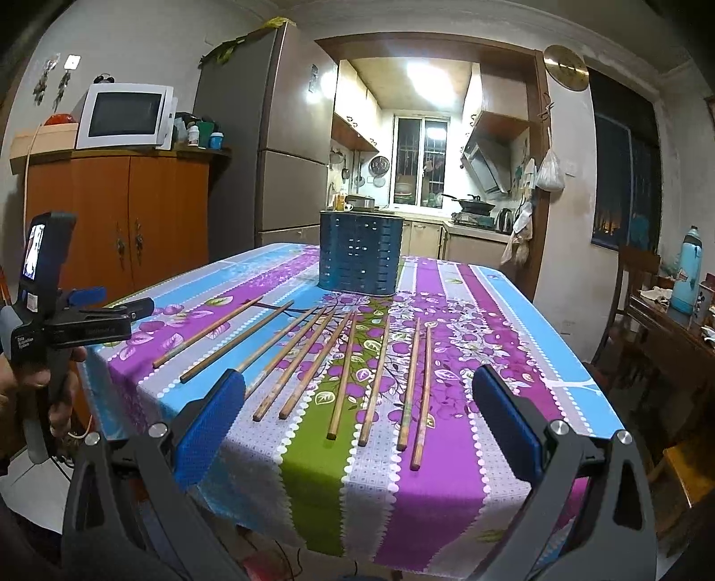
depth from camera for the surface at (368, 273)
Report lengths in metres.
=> 0.478 metres.
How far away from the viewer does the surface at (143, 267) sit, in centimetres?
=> 76.3 centimetres.
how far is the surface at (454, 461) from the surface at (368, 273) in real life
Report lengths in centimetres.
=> 35.5 centimetres.
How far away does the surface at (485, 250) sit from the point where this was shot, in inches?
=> 66.8 inches.
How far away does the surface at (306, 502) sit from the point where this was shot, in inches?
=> 6.2 inches.
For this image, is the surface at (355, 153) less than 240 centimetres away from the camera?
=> No.
